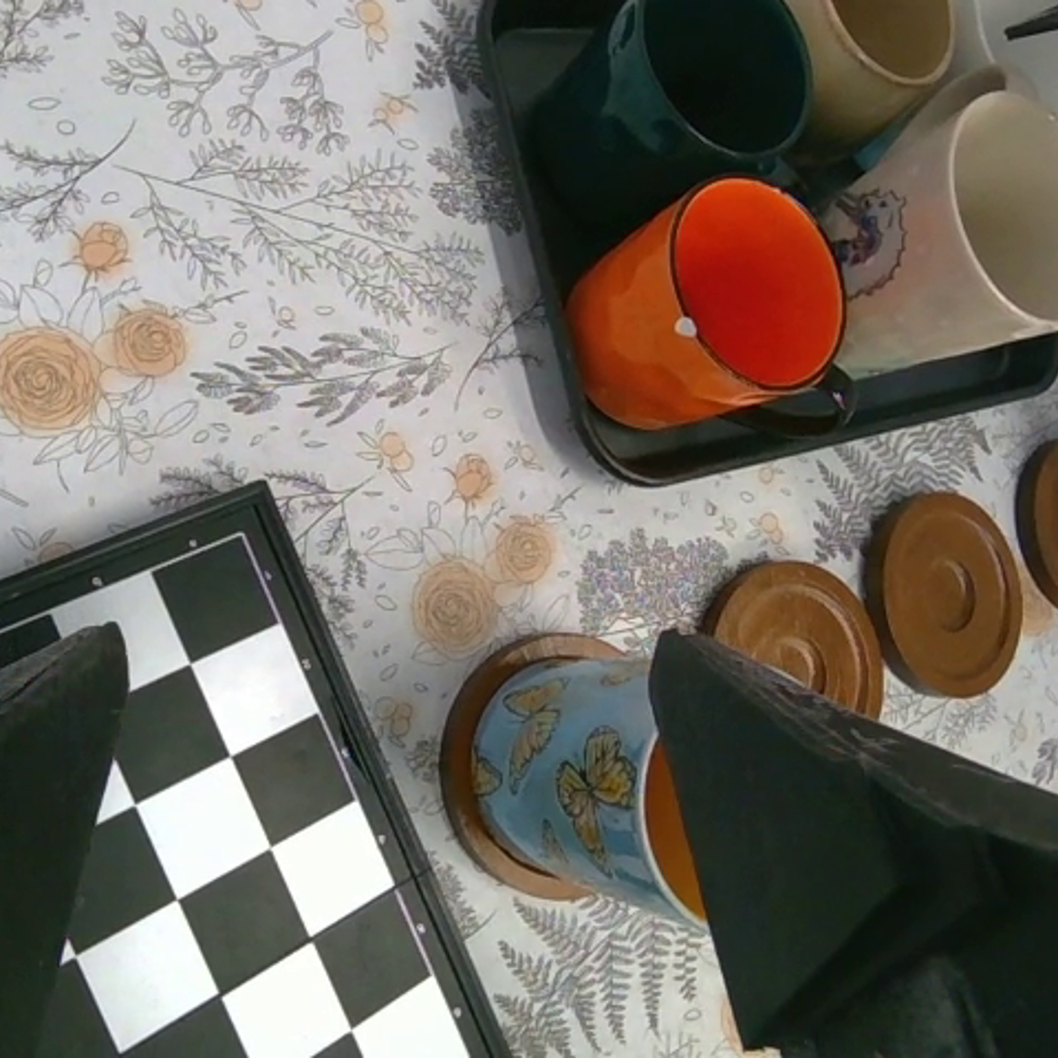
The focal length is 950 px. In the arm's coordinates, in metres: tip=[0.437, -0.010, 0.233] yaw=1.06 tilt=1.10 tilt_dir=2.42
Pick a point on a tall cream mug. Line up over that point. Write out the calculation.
Tall cream mug: pixel (882, 42)
Spot straight below the gripper: (180, 687)
Offset right in the image ≈ 0.302 m
Offset up in the image ≈ 0.304 m
Image right, in the arm's axes = (cos(yaw), sin(yaw)) = (cos(1.06), sin(1.06)) = (0.489, 0.872)
Image up, in the arm's axes = (-sin(yaw), cos(yaw)) = (-0.872, 0.489)
Move = offset right * image right + offset up * image up = 0.302 * (0.489, 0.872) + 0.304 * (-0.872, 0.489) = (-0.117, 0.412) m
New position = tip + move = (0.437, -0.010) + (-0.117, 0.412) = (0.320, 0.402) m
Distance to move = sqrt((-0.117)^2 + 0.412^2) = 0.428 m
Already lined up (within 0.02 m)? 0.428 >= 0.02, so no
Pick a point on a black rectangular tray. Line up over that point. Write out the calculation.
Black rectangular tray: pixel (655, 461)
Spot straight below the gripper: (180, 687)
Offset right in the image ≈ 0.214 m
Offset up in the image ≈ 0.107 m
Image right, in the arm's axes = (cos(yaw), sin(yaw)) = (cos(1.06), sin(1.06)) = (0.489, 0.872)
Image up, in the arm's axes = (-sin(yaw), cos(yaw)) = (-0.872, 0.489)
Move = offset right * image right + offset up * image up = 0.214 * (0.489, 0.872) + 0.107 * (-0.872, 0.489) = (0.011, 0.239) m
New position = tip + move = (0.437, -0.010) + (0.011, 0.239) = (0.448, 0.229) m
Distance to move = sqrt(0.011^2 + 0.239^2) = 0.239 m
Already lined up (within 0.02 m)? 0.239 >= 0.02, so no
